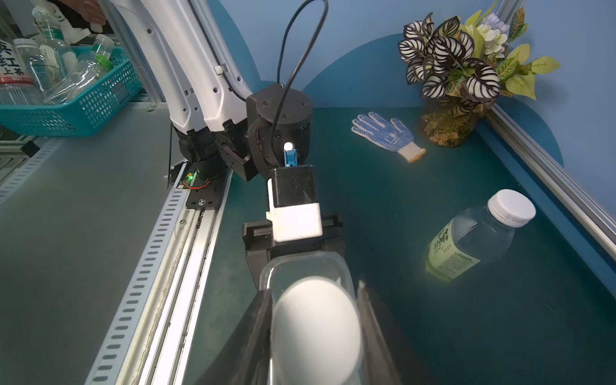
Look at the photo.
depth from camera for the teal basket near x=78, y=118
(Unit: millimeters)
566

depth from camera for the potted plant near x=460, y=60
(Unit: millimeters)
436

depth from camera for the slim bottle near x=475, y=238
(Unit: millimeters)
288

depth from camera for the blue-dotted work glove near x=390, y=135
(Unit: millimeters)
649

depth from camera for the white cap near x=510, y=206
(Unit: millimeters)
253

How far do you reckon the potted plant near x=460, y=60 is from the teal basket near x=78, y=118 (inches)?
36.5

